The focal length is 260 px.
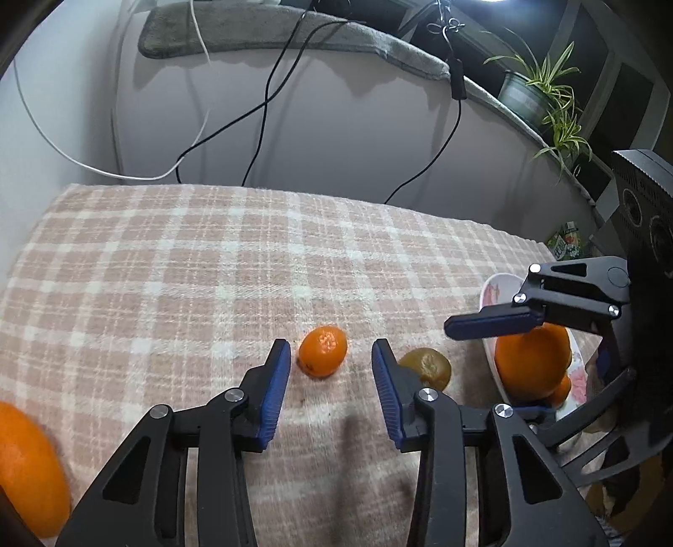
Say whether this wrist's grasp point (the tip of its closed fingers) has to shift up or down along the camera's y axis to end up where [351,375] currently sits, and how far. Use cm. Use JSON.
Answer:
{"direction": "down", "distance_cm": 2.1}

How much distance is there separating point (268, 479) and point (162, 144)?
1.363 ft

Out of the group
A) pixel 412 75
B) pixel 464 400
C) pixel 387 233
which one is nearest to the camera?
pixel 464 400

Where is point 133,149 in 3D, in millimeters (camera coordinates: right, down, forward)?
(-303, -199, 270)

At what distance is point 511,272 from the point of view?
289 millimetres

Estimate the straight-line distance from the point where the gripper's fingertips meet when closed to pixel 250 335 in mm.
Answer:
46

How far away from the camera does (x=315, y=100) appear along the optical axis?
29.7cm

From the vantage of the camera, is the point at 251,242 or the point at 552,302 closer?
the point at 552,302

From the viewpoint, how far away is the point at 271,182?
15.53 inches

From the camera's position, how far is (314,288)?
0.570ft

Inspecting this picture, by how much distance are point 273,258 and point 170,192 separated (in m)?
0.12

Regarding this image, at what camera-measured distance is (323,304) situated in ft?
0.55

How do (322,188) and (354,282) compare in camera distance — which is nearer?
(354,282)

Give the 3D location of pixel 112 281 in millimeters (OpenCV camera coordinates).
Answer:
(-143, 1, 124)

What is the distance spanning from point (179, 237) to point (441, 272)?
0.23m

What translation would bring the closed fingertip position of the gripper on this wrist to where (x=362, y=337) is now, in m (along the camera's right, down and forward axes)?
(0.020, 0.002, 0.030)

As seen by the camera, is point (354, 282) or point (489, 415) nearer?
point (489, 415)

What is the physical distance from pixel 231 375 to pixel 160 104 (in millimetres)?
364

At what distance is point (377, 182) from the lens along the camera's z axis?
429 mm

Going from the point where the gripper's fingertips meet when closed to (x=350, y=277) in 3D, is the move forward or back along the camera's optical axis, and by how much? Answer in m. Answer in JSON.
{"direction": "forward", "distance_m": 0.059}

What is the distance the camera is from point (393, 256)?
223 mm

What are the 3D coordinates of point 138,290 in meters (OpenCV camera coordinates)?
(-0.120, 0.007, 0.128)

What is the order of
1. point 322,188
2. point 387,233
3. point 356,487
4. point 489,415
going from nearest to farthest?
point 489,415, point 356,487, point 387,233, point 322,188

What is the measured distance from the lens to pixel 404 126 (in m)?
0.35

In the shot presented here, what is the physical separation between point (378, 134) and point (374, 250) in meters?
0.24

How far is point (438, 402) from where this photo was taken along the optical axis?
0.07m
